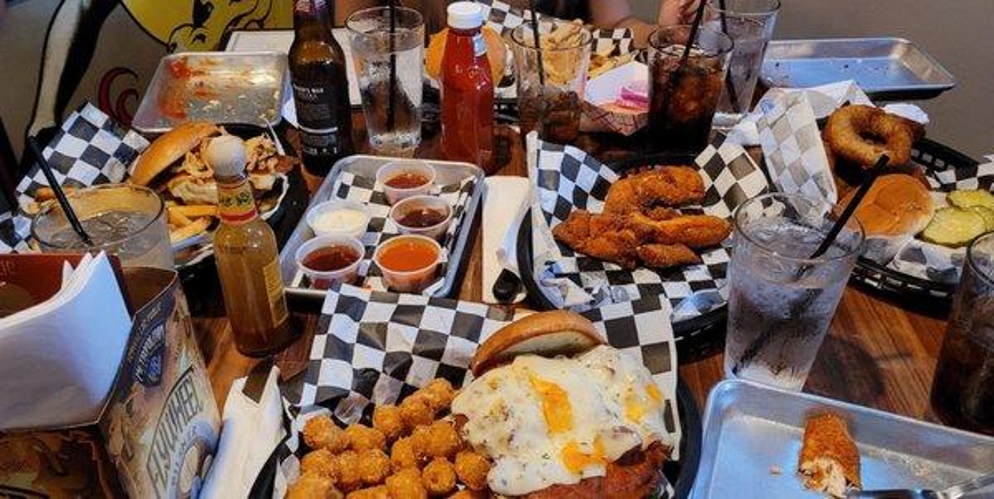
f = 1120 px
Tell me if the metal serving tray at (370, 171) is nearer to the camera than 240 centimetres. Yes
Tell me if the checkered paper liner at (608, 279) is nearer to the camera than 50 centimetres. No
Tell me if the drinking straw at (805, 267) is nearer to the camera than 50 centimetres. No
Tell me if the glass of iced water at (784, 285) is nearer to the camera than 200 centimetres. Yes
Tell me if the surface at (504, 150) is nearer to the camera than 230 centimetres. Yes
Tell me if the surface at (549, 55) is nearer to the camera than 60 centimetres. No
